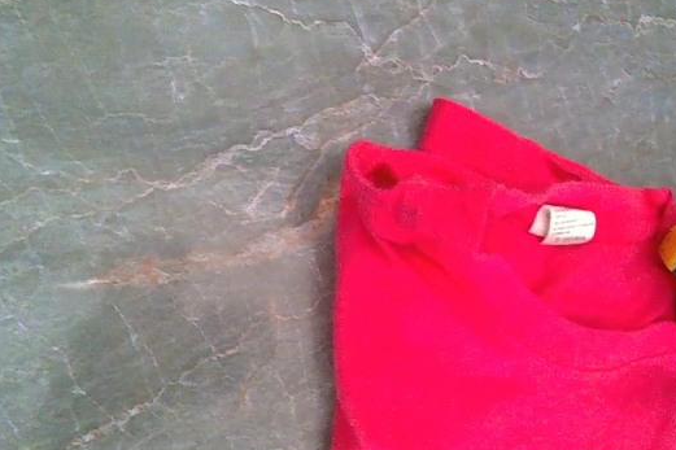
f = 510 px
The depth of the t-shirt at (517, 413) is 24 cm.
The width across the white tag at (565, 225) works out to 2 cm.
The distance separating the t-shirt at (517, 413) and the white tag at (565, 225) is roughly 9 cm.
